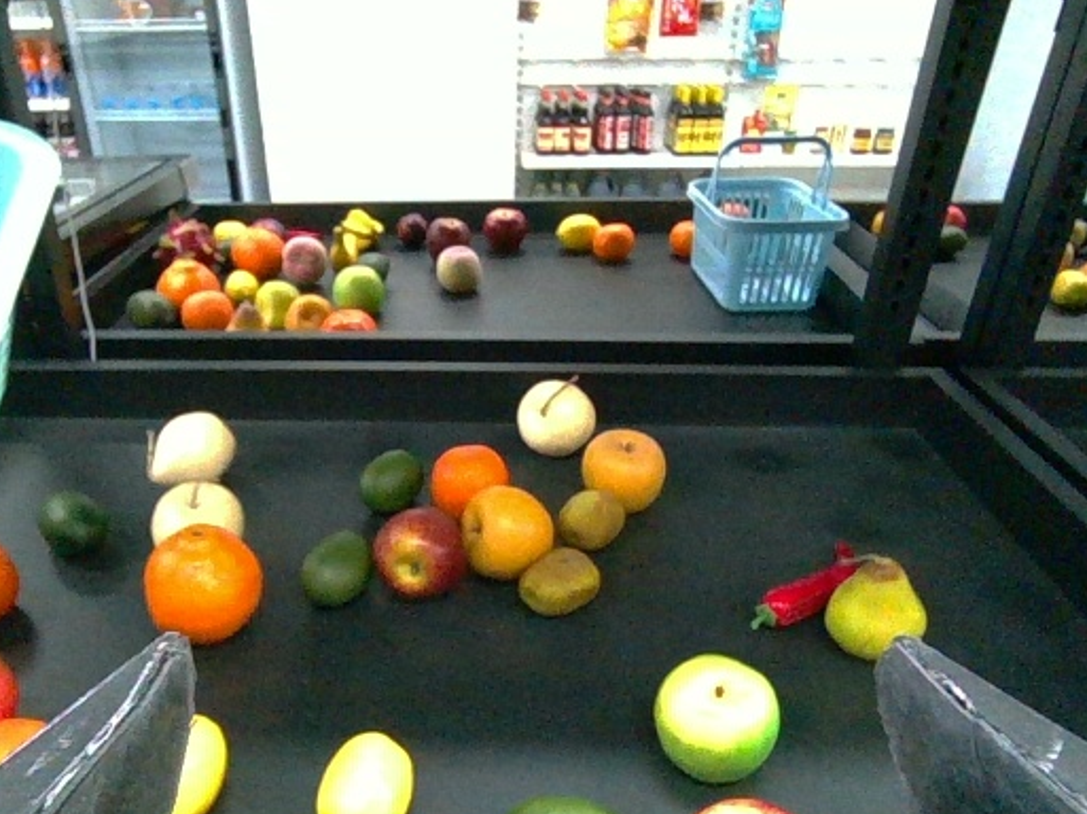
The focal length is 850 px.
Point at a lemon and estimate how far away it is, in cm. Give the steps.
Location: (365, 791)
Endpoints: (320, 780), (410, 811)
Size in pixels = √((410 − 320)² + (811 − 780)²) = 95 px
Actual size ≈ 6.1 cm
Depth = focal length × actual size / size in pixels = 850 × 6.1 / 95 = 54.6 cm
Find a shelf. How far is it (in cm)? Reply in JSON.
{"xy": [757, 490], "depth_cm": 90.5}
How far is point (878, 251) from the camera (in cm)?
99.5
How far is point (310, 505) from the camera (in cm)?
88.6
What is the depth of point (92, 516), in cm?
80.2
